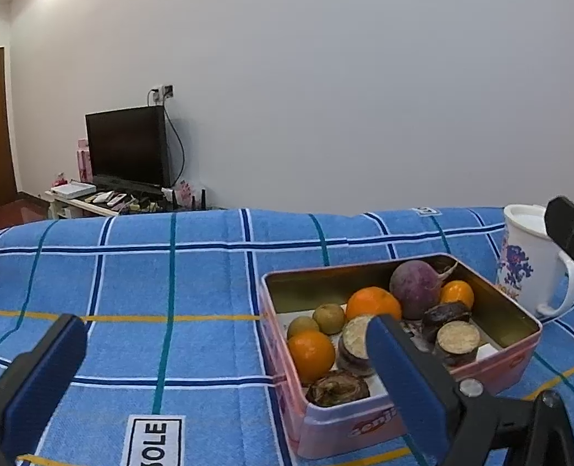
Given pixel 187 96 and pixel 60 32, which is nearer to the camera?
pixel 187 96

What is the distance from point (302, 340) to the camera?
22.2 cm

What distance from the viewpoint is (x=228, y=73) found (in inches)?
55.83

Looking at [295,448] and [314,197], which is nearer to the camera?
[295,448]

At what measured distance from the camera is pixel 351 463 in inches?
6.27

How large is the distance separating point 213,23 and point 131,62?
26.77 inches

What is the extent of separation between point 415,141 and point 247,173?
2.540 ft

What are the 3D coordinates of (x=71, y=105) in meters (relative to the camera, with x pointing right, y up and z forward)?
(-1.680, 1.027, 2.141)

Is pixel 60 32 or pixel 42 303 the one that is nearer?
pixel 42 303

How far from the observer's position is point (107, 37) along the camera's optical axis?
1.722 m

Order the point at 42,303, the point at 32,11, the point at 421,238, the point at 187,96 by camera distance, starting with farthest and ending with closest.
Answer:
1. the point at 32,11
2. the point at 187,96
3. the point at 421,238
4. the point at 42,303

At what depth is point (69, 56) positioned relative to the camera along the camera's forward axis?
1996mm

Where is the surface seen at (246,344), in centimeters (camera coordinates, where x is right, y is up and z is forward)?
(-3.1, -9.0, 26.0)

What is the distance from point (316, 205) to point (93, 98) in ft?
5.885

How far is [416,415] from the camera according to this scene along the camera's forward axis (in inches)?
2.96

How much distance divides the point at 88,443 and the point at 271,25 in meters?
1.494

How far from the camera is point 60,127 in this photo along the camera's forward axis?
7.593 ft

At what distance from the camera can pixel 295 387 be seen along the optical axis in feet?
0.546

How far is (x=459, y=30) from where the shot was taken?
3.004 feet

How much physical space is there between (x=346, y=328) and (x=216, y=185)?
4.960 feet

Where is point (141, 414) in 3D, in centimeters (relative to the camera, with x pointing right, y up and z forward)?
(-8.8, -11.9, 17.9)

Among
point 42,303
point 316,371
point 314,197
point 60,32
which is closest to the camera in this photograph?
point 316,371

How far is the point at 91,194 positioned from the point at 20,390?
2.178 m
